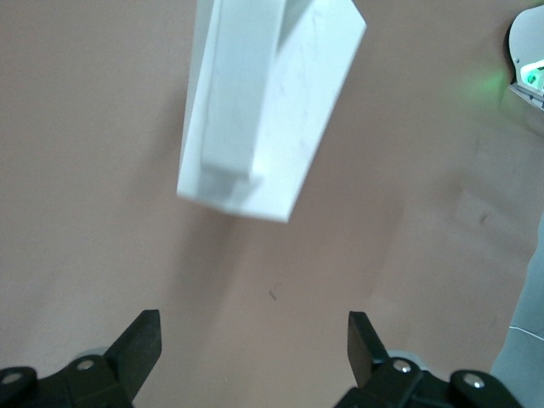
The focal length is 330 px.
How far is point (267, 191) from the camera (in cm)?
24.1
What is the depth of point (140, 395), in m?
0.477
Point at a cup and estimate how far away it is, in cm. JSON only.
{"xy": [263, 111], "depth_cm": 21.2}
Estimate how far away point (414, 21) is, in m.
0.605
